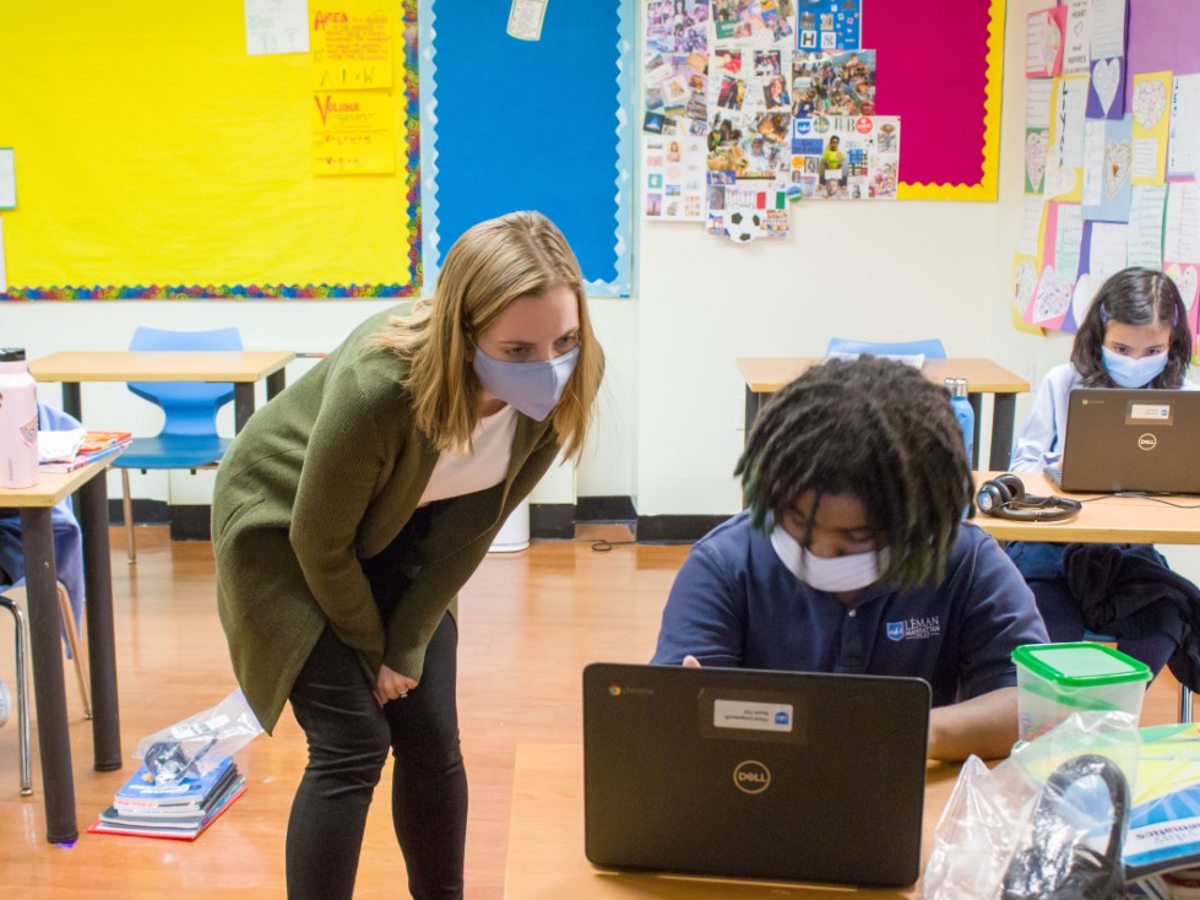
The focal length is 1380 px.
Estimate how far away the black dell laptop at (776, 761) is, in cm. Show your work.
Endpoints: (582, 768), (925, 785)
Real size ≈ 29.3 cm
Size in the image = √((925 − 582)² + (785 − 768)²) = 343 px
Depth = focal length × real size / size in the image = 1380 × 29.3 / 343 = 117.9 cm
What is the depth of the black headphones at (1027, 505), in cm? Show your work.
Endpoints: (977, 491), (1080, 509)
Real size ≈ 18.9 cm
Size in the image = √((1080 − 977)² + (509 − 491)²) = 105 px
Depth = focal length × real size / size in the image = 1380 × 18.9 / 105 = 248.4 cm
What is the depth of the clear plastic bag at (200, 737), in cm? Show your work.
Endpoints: (148, 769), (254, 713)
Real size ≈ 25.7 cm
Size in the image = √((254 − 148)² + (769 − 713)²) = 120 px
Depth = focal length × real size / size in the image = 1380 × 25.7 / 120 = 295.6 cm
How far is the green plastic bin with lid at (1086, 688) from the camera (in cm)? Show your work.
Endpoints: (1016, 678), (1151, 678)
Real size ≈ 13.0 cm
Size in the image = 1151 − 1016 = 135 px
Depth = focal length × real size / size in the image = 1380 × 13.0 / 135 = 132.9 cm
